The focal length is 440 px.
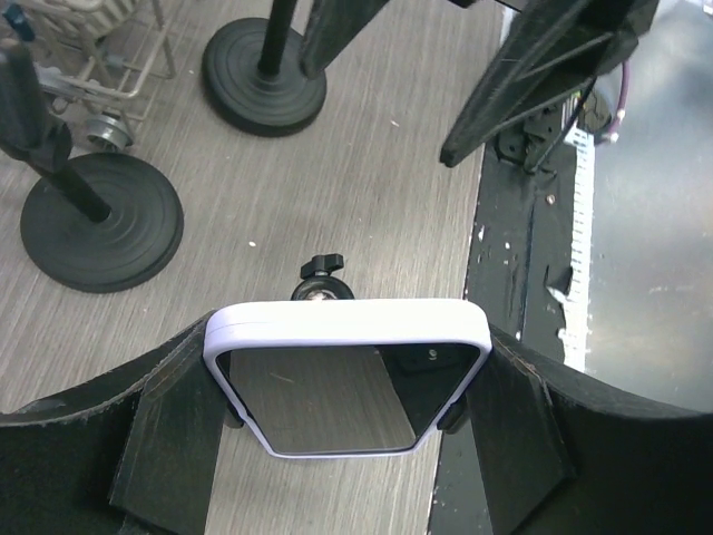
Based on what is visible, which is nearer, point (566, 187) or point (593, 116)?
point (566, 187)

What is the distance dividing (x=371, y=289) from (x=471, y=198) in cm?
14.0

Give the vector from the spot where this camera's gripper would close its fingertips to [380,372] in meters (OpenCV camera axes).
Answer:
(0.009, 0.009, -0.033)

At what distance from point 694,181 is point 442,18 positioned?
1.131ft

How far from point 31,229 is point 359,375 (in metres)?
0.311

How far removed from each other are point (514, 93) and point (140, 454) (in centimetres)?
16.4

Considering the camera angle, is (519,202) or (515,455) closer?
(515,455)

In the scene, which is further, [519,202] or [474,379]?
[519,202]

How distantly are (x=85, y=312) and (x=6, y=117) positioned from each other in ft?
0.647

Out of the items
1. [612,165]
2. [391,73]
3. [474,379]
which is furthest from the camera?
[612,165]

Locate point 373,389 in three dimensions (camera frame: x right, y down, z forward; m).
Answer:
(0.005, 0.034, 0.125)

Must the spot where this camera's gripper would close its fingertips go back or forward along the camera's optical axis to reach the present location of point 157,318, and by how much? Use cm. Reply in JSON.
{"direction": "forward", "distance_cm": 18.0}

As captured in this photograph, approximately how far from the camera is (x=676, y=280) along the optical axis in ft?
1.488

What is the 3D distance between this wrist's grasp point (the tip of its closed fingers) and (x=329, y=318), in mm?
46

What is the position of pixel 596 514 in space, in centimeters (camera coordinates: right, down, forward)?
(3.8, 3.9, 6.9)

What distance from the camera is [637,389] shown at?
1.333 feet

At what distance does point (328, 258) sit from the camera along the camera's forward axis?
0.615ft

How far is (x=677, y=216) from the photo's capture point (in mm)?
479

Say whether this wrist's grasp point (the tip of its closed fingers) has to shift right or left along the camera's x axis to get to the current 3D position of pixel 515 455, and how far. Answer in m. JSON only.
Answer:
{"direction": "right", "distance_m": 0.038}

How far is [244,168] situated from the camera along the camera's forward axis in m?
0.379

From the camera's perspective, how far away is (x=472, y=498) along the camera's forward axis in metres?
0.345

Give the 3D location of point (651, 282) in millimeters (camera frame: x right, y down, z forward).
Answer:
(302, 13, 445)

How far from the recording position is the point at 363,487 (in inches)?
12.96

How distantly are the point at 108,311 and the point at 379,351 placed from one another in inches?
11.31

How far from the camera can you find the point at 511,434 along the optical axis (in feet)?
0.320

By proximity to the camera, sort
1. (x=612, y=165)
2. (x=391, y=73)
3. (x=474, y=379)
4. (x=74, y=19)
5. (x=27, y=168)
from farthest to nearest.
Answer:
(x=612, y=165) > (x=391, y=73) > (x=27, y=168) > (x=74, y=19) > (x=474, y=379)

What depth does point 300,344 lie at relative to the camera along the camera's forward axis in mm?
103
